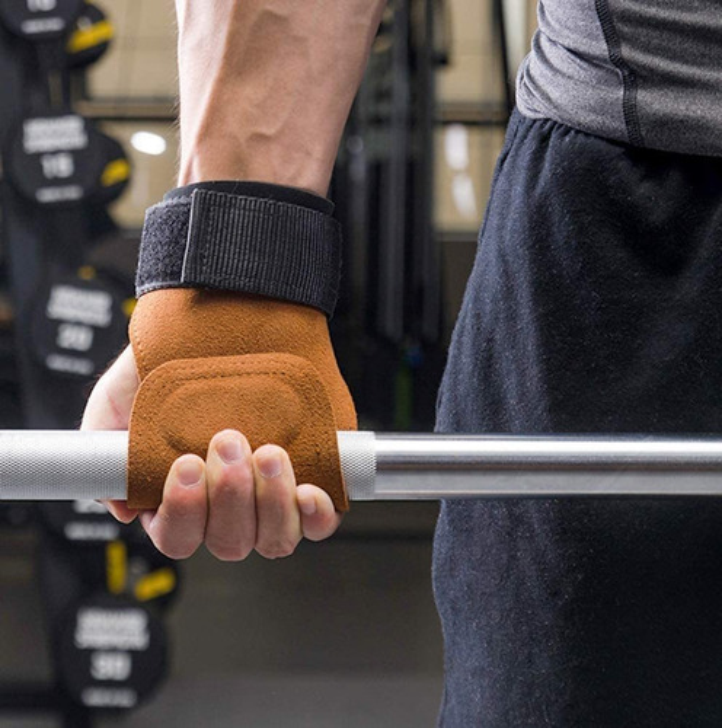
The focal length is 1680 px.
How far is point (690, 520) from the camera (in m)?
0.723
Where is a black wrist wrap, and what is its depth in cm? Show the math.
Location: (242, 248)
Edge pixels: (143, 236), (339, 258)
Size in pixels = √((339 - 143)² + (258 - 236)²) = 197 px
Real size ≈ 8.3 cm
Depth = focal length × real size / size in pixels = 1680 × 8.3 / 197 = 70.8 cm
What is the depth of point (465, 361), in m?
0.772
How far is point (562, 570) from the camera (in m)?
0.721
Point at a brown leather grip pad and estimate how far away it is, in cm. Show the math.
Location: (233, 385)
Edge pixels: (140, 373), (352, 405)
Size in pixels = √((352 - 140)² + (405 - 373)²) = 214 px
Real size ≈ 8.8 cm
Depth = focal length × real size / size in pixels = 1680 × 8.8 / 214 = 69.1 cm
